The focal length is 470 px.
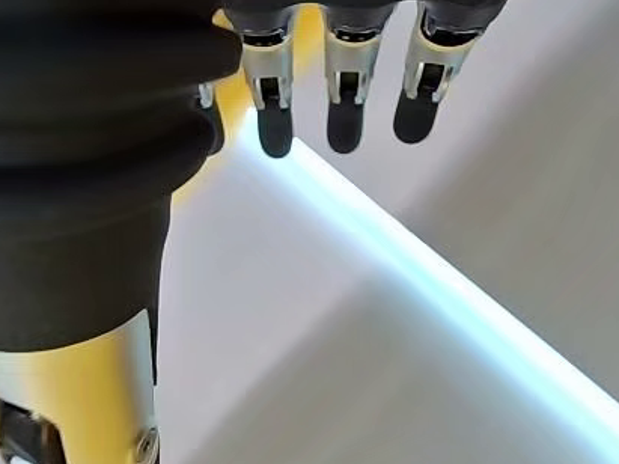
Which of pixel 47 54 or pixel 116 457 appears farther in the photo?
pixel 116 457

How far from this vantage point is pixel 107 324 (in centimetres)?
8.4

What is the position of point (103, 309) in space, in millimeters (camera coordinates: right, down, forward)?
(-35, 13, 82)

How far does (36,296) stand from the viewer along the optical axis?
0.07 metres

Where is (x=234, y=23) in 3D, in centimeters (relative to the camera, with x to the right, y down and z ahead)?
(-2.1, -5.8, 13.4)

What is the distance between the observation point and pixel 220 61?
0.224ft

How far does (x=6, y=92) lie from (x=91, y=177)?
0.01 metres

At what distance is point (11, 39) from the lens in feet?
0.17

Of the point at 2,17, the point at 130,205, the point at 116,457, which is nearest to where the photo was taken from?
the point at 2,17

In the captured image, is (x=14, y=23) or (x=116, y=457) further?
(x=116, y=457)

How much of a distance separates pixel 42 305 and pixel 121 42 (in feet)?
0.14

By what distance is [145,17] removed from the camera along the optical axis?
5.8 centimetres

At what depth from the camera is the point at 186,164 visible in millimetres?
74

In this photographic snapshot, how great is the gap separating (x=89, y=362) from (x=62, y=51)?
5.5 cm

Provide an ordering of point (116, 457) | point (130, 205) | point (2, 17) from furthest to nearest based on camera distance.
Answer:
point (116, 457) → point (130, 205) → point (2, 17)

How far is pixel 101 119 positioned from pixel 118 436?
0.07m

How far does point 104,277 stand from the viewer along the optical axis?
0.255 feet

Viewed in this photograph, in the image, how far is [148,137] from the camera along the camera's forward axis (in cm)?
6.9

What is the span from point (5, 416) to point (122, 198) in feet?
0.17

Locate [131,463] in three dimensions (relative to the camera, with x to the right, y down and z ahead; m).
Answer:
(-0.040, 0.052, 0.109)

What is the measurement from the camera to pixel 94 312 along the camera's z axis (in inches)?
3.18

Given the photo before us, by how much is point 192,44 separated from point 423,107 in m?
0.14
